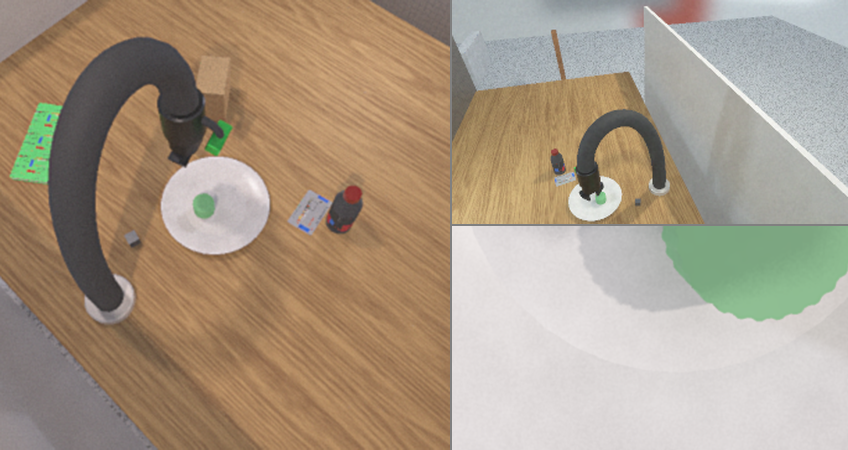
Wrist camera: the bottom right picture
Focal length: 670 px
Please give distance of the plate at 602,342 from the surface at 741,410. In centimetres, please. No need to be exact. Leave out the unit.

4

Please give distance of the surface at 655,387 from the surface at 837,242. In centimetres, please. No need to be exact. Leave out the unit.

6

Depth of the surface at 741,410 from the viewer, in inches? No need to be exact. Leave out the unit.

8

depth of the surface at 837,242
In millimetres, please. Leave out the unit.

162

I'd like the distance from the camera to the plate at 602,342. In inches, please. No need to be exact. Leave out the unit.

8

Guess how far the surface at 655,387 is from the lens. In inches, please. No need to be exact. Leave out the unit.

8

